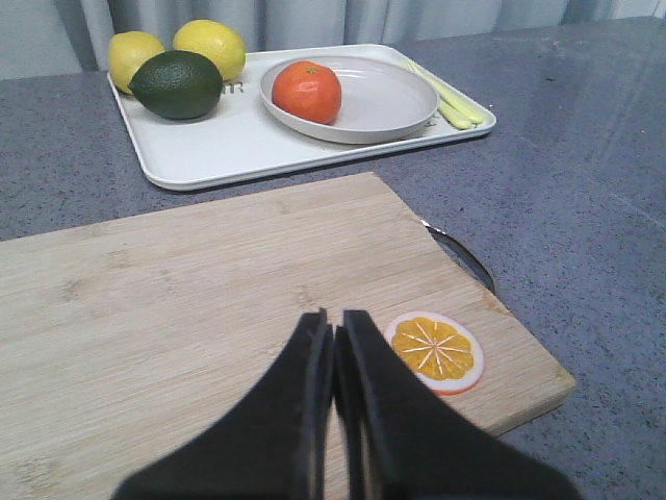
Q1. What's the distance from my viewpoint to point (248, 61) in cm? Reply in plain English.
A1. 65.5 centimetres from the camera.

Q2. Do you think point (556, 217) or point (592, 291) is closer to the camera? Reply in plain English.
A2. Point (592, 291) is in front.

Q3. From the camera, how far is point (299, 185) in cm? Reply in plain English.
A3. 42.6 centimetres, roughly.

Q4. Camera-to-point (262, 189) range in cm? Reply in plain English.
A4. Looks like 44.4 centimetres.

